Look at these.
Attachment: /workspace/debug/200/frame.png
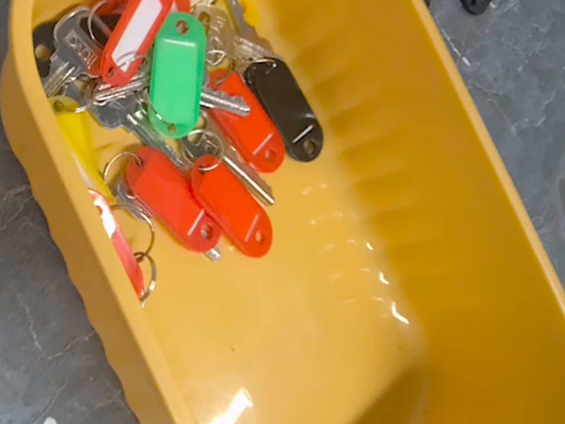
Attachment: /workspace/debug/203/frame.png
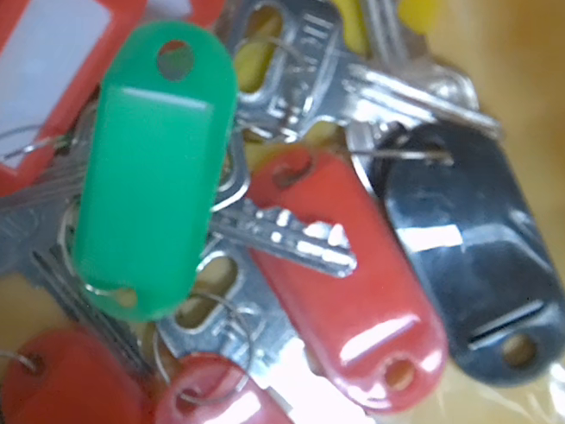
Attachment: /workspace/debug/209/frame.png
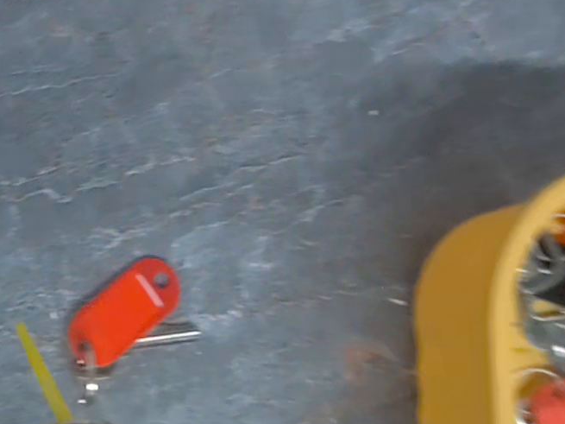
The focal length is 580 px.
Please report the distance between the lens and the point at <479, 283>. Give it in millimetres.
212
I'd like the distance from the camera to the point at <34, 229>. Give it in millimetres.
217
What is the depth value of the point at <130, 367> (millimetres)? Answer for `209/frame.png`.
226
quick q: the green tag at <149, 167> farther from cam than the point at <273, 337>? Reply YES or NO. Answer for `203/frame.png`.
NO
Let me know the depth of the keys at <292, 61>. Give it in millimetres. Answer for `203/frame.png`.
107
